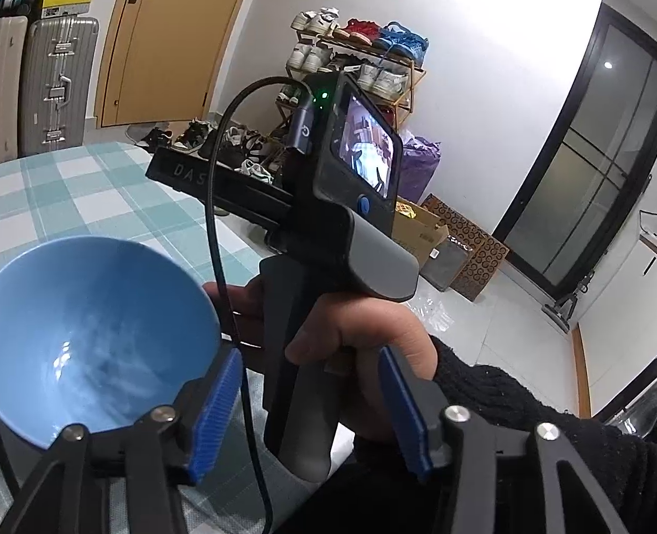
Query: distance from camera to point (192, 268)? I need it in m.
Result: 0.332m from the camera.
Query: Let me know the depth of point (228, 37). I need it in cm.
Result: The depth is 177.4cm.
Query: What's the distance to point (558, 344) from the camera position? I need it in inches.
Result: About 66.3in.
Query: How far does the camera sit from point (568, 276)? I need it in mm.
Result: Maybe 1942mm.
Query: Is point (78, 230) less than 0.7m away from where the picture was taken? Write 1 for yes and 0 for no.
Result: 1
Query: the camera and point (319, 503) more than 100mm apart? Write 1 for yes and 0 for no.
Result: 1
